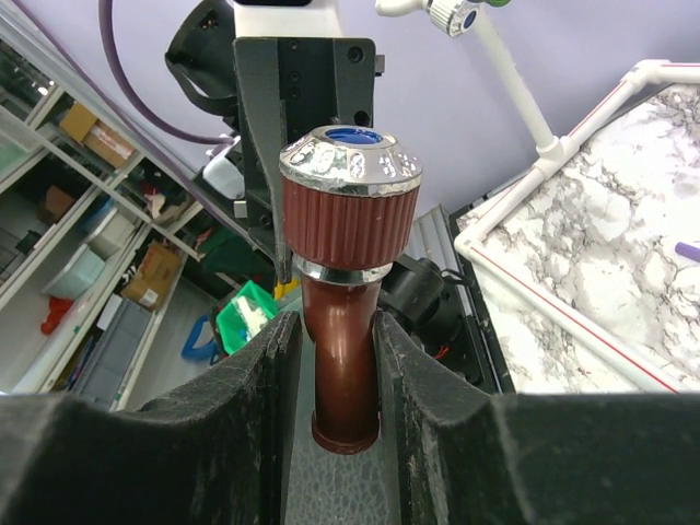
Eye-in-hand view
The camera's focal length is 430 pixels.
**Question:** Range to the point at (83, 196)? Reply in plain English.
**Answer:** The point at (83, 196) lies at roughly 2.54 m from the camera.

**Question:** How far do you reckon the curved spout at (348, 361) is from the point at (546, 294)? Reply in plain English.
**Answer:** Going straight from the curved spout at (348, 361) to the point at (546, 294) covers 0.48 m.

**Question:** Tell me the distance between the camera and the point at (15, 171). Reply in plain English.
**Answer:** The point at (15, 171) has a depth from the camera of 2.20 m.

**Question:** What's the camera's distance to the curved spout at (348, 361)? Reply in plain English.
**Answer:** The z-distance from the camera to the curved spout at (348, 361) is 0.12 m.

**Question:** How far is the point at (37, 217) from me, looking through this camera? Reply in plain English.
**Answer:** From the look of it, the point at (37, 217) is 2.44 m from the camera.

